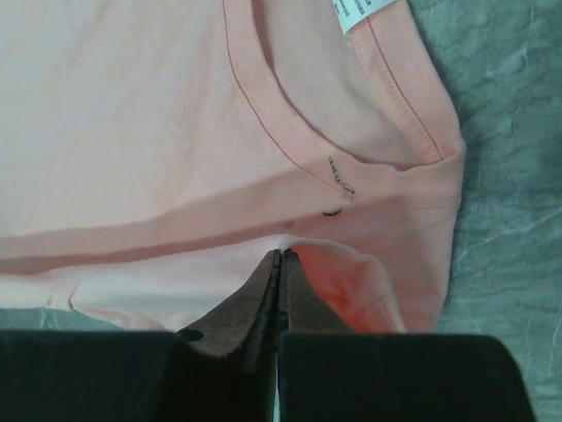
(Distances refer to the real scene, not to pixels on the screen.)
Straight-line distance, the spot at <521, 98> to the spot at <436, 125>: 3.6 centimeters.
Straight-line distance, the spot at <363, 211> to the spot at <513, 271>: 7.7 centimeters.
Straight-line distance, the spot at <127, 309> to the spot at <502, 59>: 28.0 centimeters.
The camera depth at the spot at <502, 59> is 16.4 centimeters.
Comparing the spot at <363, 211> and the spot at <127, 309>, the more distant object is the spot at <127, 309>.
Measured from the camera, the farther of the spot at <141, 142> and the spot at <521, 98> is the spot at <141, 142>.
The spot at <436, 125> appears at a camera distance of 18.5 centimeters.
